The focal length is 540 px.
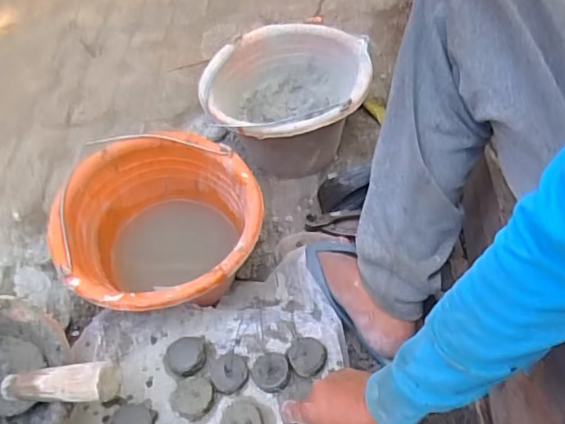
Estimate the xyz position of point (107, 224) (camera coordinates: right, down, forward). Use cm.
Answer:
(-23.5, 1.5, 77.1)

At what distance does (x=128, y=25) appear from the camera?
4.011 ft

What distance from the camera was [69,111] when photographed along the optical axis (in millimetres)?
1061

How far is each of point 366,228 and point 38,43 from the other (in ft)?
2.972

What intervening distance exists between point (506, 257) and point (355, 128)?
599 mm

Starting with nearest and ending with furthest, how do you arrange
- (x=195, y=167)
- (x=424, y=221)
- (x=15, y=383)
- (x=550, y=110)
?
(x=550, y=110), (x=15, y=383), (x=424, y=221), (x=195, y=167)

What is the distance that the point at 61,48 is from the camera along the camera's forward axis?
46.68 inches

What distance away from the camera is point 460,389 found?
1.523 ft

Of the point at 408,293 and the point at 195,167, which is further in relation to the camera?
the point at 195,167

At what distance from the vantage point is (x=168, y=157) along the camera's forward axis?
30.36 inches

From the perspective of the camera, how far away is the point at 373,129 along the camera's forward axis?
966mm

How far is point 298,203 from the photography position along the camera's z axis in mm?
887

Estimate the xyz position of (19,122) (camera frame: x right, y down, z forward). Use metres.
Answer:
(-0.482, -0.168, 1.054)

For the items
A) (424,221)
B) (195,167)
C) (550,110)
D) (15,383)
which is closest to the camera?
(550,110)

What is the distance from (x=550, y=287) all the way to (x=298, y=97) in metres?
0.657

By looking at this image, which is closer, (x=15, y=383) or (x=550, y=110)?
(x=550, y=110)

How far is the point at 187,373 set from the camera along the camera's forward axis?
647 mm

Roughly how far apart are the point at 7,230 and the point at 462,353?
73.3 centimetres

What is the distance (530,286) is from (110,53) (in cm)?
101.5

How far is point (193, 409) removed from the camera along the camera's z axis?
0.617 metres

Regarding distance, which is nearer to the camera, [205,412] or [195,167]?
[205,412]

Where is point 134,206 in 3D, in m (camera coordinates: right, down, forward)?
(-0.206, -0.010, 0.796)

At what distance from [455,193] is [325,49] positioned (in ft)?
1.318
